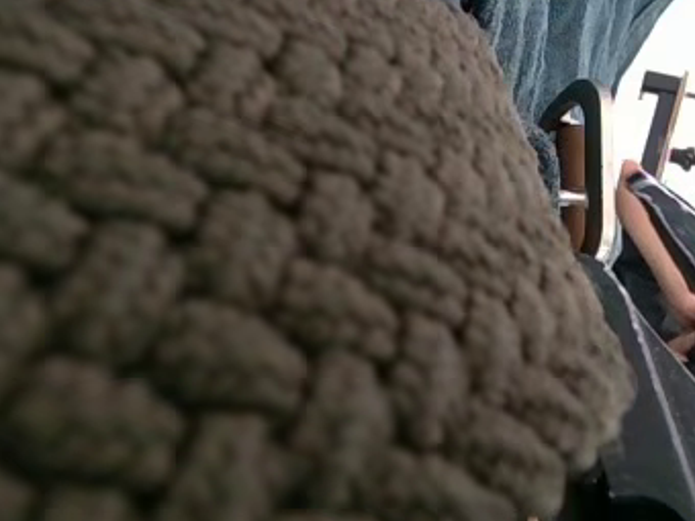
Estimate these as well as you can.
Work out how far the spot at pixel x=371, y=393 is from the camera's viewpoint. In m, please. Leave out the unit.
0.049
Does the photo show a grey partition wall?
No.
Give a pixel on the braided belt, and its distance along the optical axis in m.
x=93, y=340, 0.044 metres
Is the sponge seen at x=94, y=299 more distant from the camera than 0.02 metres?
Not in this picture.
